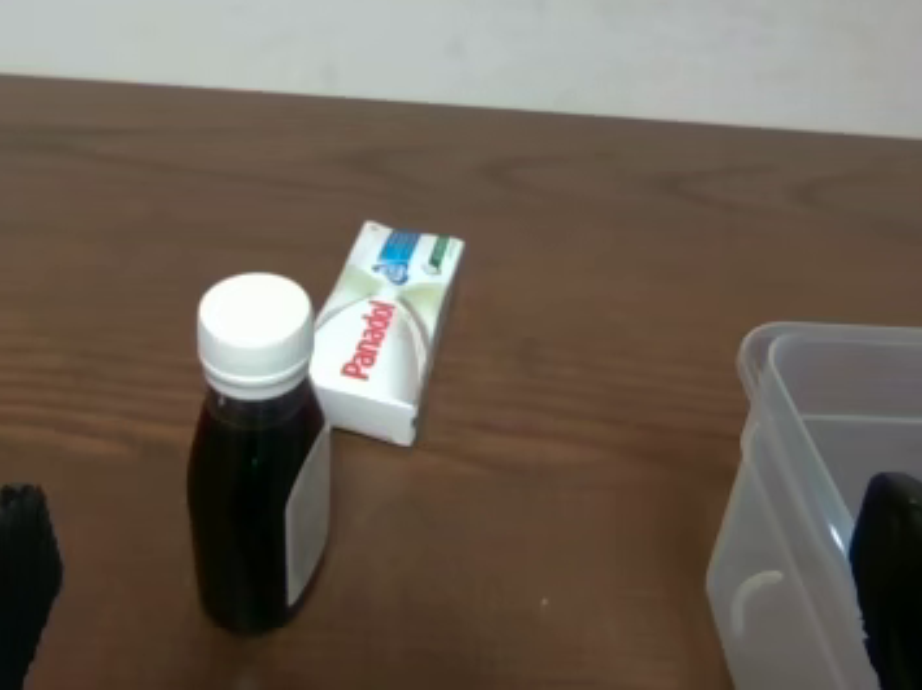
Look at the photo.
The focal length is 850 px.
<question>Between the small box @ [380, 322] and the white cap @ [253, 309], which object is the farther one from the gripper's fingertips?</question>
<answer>small box</answer>
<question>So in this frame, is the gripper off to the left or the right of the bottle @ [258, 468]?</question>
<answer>right</answer>
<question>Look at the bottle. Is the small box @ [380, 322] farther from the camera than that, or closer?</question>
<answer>farther</answer>
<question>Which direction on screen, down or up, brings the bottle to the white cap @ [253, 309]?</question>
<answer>up</answer>
